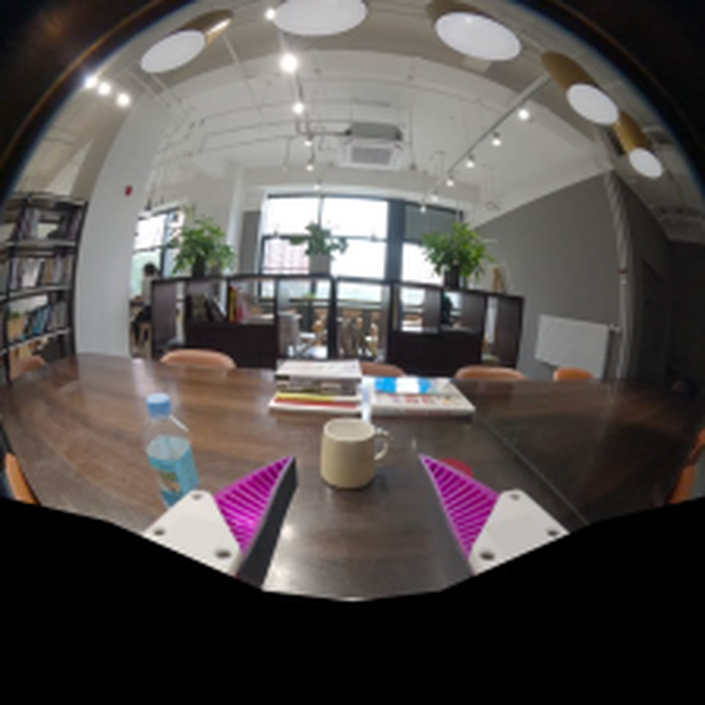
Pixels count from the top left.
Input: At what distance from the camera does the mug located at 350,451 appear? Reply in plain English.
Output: 1.2 feet, roughly.
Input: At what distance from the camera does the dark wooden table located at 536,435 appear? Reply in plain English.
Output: 1.8 feet, roughly.
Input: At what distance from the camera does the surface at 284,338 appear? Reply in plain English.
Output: 6.2 feet, roughly.
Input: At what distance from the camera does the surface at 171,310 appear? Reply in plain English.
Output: 6.7 feet, roughly.
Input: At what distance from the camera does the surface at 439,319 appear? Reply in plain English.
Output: 6.1 feet, roughly.
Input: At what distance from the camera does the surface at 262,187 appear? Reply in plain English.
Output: 17.3 feet, roughly.
